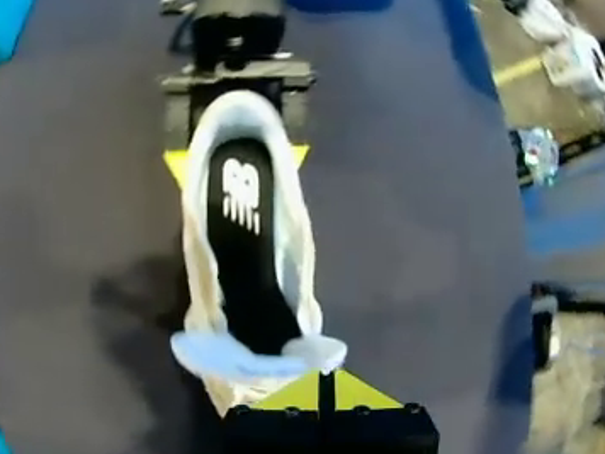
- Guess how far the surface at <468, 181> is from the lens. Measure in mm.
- Somewhere near 393 mm.
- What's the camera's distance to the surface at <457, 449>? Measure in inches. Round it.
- Close to 13 in.
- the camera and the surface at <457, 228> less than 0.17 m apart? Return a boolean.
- False
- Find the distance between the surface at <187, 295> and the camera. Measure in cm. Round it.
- The camera is 31 cm from the surface at <187, 295>.
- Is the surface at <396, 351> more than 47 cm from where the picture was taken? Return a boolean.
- False
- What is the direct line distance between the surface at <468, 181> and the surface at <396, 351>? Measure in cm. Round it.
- Straight line: 21 cm.
